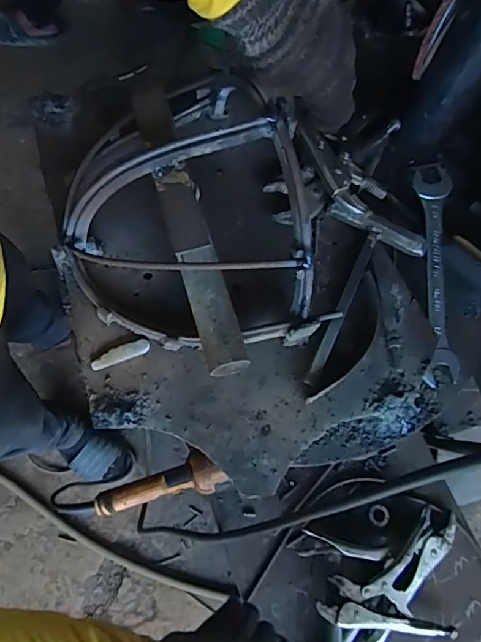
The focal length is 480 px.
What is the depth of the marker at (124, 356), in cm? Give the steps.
Edges: (90, 365), (150, 343)
Actual size across the line of sight: about 5.2 cm
Size in the image = sqrt((150 - 90)^2 + (365 - 343)^2) = 64 px
Depth = focal length * actual size / size in the image = 480 * 5.2 / 64 = 39.0 cm
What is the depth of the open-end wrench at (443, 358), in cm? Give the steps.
Edges: (431, 164), (440, 389)
Actual size across the line of sight: about 21.3 cm
Size in the image = sqrt((440 - 431)^2 + (389 - 164)^2) = 225 px
Depth = focal length * actual size / size in the image = 480 * 21.3 / 225 = 45.4 cm
